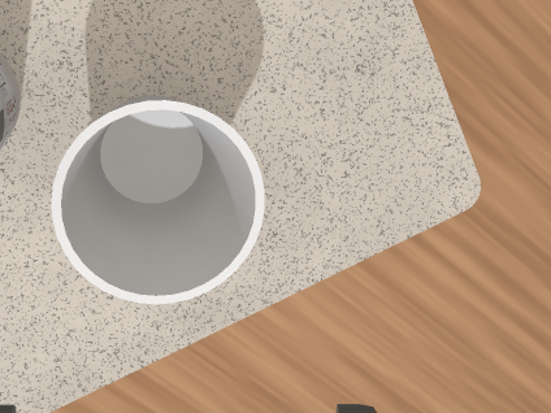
Along the viewing direction, how far away is the point at (347, 7)?
Answer:
The estimated depth of the point at (347, 7) from the camera is 32.1 cm.
From the viewpoint of this shot, is the cup near (157, 201) under 20 cm away?
Answer:
no
So how far is the cup near (157, 201) from the point at (113, 382)?
Answer:
The vector from the cup near (157, 201) to the point at (113, 382) has a length of 8.6 cm.
Depth estimate for the point at (495, 20), please.
Answer:
From where the picture was taken, the point at (495, 20) is about 33.6 cm away.
Report the depth value at the point at (38, 252).
Answer:
From where the picture was taken, the point at (38, 252) is about 32.7 cm away.
How far does the point at (460, 260) lie from the point of view of this shot?
Answer:
From where the picture was taken, the point at (460, 260) is about 36.5 cm away.
Please compute the straight-line distance between the point at (495, 20) and the point at (38, 252).
Answer:
The vector from the point at (495, 20) to the point at (38, 252) has a length of 21.5 cm.
I need the actual distance from the point at (341, 224) to the point at (12, 178), not the on-screen one.
Answer:
Between the point at (341, 224) and the point at (12, 178), the distance is 14.0 cm.
